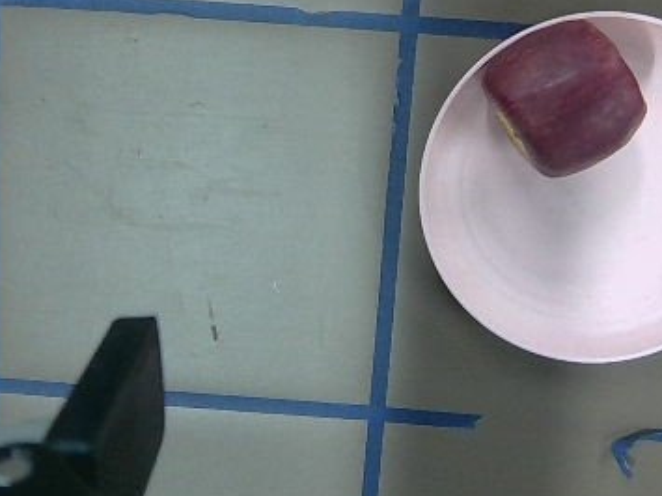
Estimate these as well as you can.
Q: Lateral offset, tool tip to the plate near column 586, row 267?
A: About 11.3 cm right, I think.
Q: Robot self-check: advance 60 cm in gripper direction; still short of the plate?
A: no
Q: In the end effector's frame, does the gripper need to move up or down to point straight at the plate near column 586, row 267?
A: It's down in the gripper's frame.
